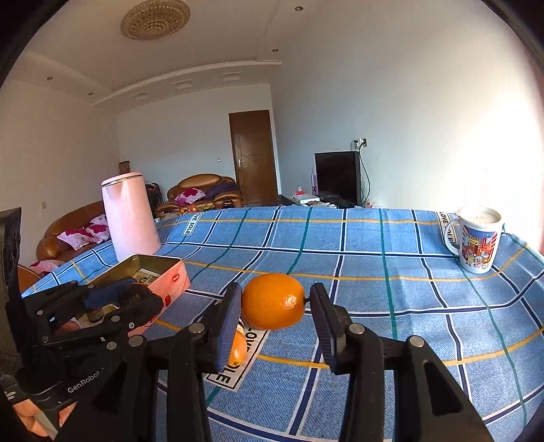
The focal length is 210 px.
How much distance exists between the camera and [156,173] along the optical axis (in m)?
3.78

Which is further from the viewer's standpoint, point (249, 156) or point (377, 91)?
point (249, 156)

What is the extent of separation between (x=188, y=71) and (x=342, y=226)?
3.97 metres

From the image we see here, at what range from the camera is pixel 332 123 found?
1.93 metres

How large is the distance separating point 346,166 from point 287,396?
1.71 m

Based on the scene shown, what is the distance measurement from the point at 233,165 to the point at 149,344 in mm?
4463

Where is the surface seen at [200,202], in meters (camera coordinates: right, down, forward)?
(-1.241, -0.538, 3.314)

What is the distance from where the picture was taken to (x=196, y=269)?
366mm

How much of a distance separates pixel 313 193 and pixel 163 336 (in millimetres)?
2517

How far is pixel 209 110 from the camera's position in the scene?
3.67m

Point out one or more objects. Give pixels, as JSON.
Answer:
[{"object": "mug", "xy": [478, 240]}]

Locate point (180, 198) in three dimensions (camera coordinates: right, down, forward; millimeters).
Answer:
(-1639, -626, 3352)

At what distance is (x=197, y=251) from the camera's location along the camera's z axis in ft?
1.47

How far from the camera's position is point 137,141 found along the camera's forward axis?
344.9cm

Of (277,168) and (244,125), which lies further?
(277,168)

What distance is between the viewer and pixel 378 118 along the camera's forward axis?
1.25 m

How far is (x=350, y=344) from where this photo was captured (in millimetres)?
68

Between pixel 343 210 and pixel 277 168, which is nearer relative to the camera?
pixel 343 210
